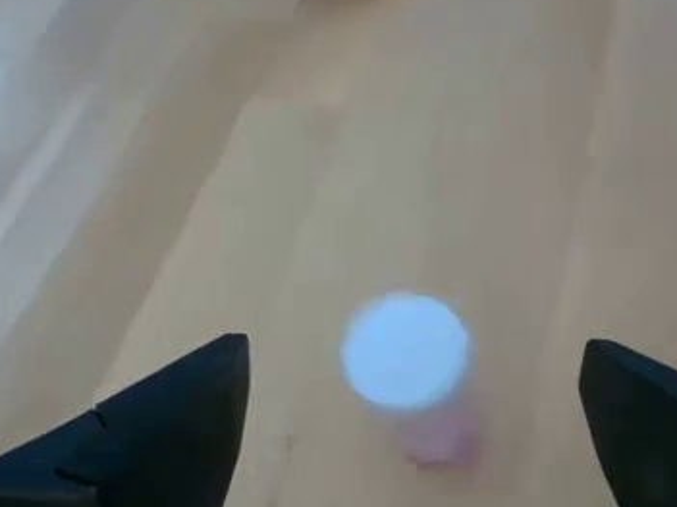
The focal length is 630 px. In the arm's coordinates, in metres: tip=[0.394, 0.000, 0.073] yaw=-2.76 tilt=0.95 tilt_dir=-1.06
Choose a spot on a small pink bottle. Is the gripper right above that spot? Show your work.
Small pink bottle: pixel (407, 336)
Going straight down, the gripper lands at: (428, 409)
Error right in the picture ≈ -0.003 m
Error up in the picture ≈ 0.016 m
Picture right, in the arm's axes = (cos(yaw), sin(yaw)) = (cos(-2.76), sin(-2.76)) = (-0.928, -0.372)
Picture up, in the arm's axes = (-sin(yaw), cos(yaw)) = (0.372, -0.928)
Move = error right · picture right + error up · picture up = -0.003 · (-0.928, -0.372) + 0.016 · (0.372, -0.928) = (0.009, -0.014) m
Target = tip + move = (0.394, 0.000) + (0.009, -0.014) = (0.403, -0.014) m
Length of the move = √(0.009² + (-0.014)²) = 0.017 m
Lined up (within 0.02 m)? 0.017 < 0.02, so yes
